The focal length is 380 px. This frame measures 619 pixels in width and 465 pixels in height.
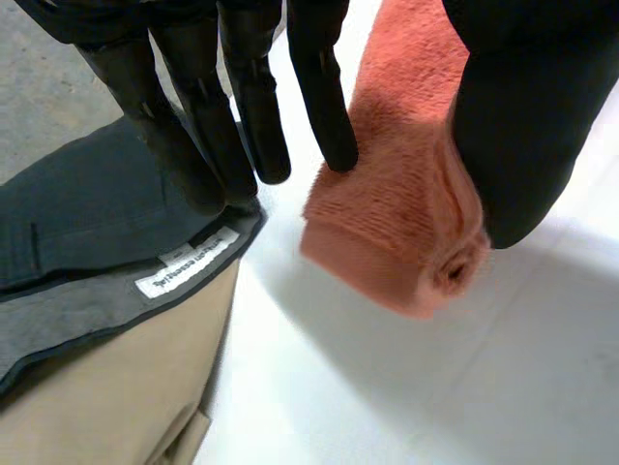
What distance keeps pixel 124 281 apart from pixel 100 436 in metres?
0.087

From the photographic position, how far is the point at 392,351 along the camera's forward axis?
162 millimetres

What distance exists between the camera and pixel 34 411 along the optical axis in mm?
165

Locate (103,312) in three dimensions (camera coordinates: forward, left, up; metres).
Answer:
(0.204, 0.112, -0.041)

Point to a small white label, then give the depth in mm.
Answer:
[186,263], 243 mm

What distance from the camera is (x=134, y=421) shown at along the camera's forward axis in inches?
6.66

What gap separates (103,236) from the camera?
235mm

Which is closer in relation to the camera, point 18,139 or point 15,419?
point 15,419

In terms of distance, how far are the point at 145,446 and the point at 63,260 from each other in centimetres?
11.7

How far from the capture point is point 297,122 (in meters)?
0.313

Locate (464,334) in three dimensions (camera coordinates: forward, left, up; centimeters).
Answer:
(15.1, -6.2, -3.9)

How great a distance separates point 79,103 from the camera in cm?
49.8

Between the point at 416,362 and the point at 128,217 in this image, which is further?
the point at 128,217

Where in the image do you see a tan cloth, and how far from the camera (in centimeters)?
(107, 397), 17.5 centimeters

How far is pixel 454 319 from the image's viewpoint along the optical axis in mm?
156

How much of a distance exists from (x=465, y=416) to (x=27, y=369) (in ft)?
0.639

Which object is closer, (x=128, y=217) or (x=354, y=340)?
(x=354, y=340)

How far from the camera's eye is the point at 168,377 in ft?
0.615

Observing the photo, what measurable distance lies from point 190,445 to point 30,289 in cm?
11.7
